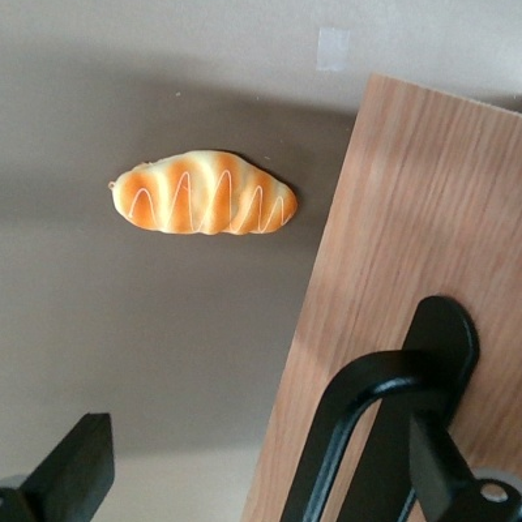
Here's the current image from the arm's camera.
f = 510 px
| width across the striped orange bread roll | 59 mm |
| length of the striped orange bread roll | 130 mm |
